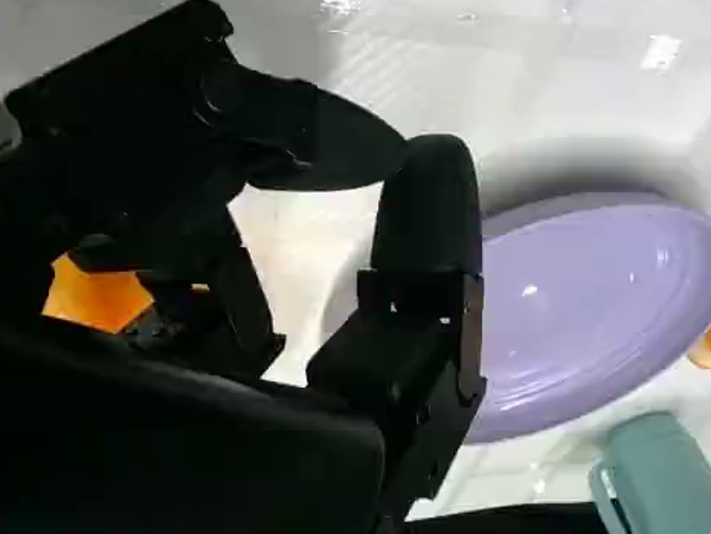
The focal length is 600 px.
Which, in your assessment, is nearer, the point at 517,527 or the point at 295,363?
the point at 295,363

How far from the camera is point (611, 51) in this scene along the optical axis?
0.640 ft

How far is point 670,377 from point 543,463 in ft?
0.41

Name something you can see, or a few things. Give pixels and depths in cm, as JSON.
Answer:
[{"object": "mug", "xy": [664, 490], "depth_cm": 39.3}, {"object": "plate", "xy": [595, 307], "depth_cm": 30.1}]

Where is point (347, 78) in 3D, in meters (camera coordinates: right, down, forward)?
(-0.002, -0.058, 0.186)

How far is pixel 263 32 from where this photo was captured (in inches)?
6.76

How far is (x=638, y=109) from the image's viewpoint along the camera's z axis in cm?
21.5

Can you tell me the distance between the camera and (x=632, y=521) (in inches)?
15.76

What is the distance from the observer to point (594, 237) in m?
0.26

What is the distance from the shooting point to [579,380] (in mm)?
339

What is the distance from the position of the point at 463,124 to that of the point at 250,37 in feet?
0.25

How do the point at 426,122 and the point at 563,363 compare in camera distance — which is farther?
the point at 563,363

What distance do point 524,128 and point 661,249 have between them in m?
0.11

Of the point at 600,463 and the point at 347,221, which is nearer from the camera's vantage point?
the point at 347,221

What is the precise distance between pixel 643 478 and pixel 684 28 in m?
0.33

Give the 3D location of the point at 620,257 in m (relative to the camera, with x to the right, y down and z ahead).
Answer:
(0.124, -0.005, 0.273)

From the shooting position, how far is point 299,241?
23.6 centimetres

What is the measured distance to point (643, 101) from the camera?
0.21 metres
